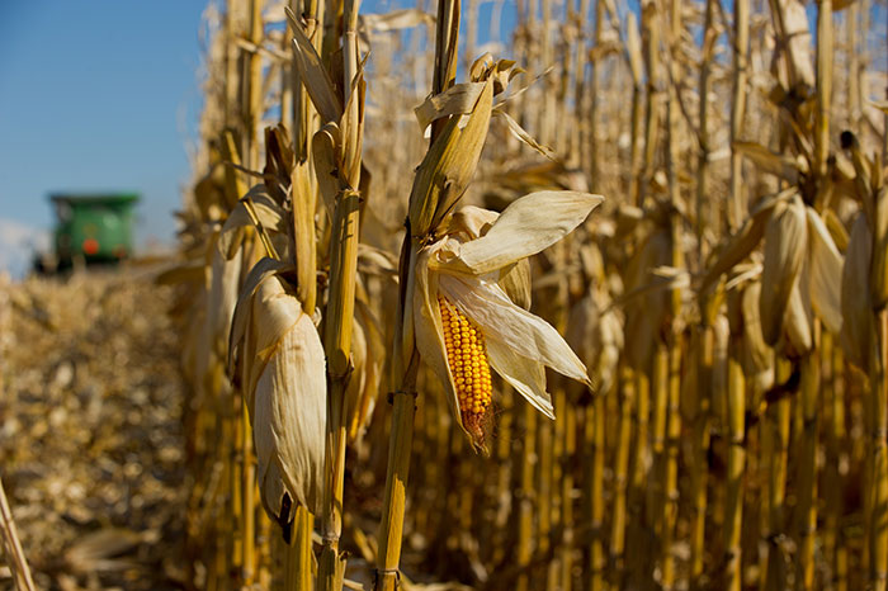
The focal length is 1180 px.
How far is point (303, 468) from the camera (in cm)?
113.5
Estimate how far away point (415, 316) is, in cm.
111.7
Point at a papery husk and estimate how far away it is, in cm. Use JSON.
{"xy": [283, 392], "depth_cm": 114.5}
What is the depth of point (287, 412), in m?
1.14
